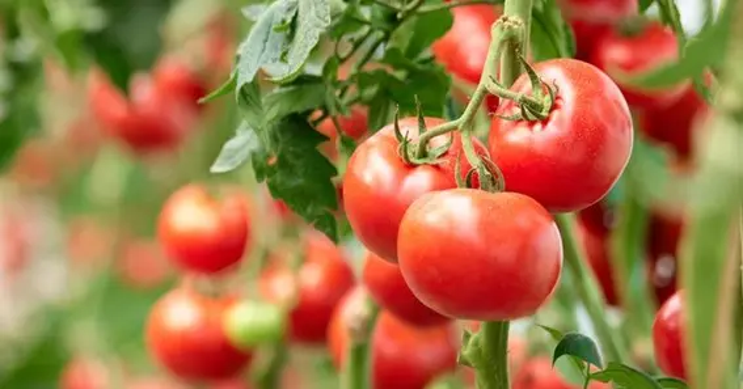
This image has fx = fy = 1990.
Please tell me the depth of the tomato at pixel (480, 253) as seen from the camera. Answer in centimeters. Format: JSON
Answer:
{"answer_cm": 84.8}
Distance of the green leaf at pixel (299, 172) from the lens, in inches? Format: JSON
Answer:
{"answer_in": 39.9}
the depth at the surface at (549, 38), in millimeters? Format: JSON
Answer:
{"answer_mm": 1048}
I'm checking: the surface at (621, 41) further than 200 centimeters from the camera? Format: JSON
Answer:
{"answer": false}
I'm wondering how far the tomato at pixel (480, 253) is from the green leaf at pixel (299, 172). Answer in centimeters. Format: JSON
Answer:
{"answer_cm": 18.8}
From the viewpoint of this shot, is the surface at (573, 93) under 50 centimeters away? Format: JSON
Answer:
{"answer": false}
